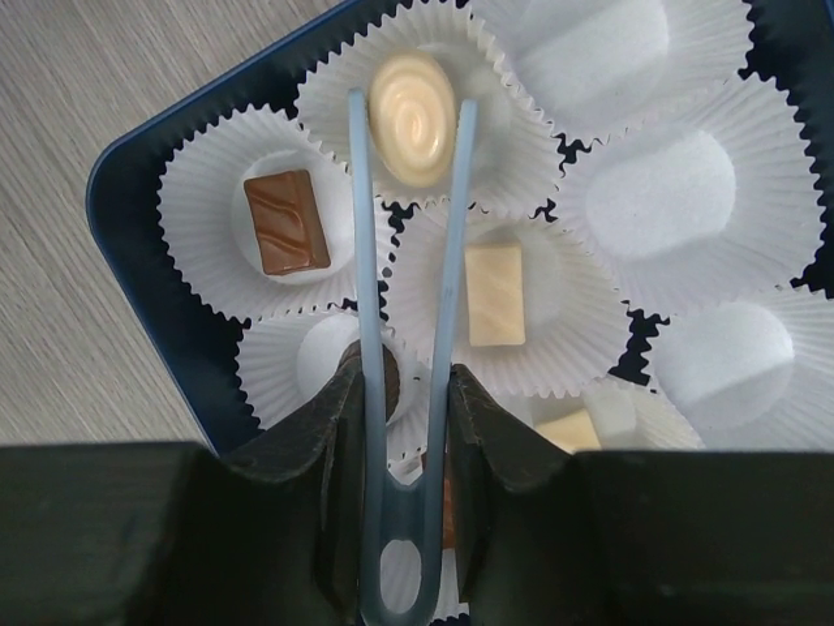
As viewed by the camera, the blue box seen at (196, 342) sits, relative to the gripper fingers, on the left.
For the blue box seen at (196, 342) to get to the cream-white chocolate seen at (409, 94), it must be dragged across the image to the right.
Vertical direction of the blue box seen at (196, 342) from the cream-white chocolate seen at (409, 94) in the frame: down
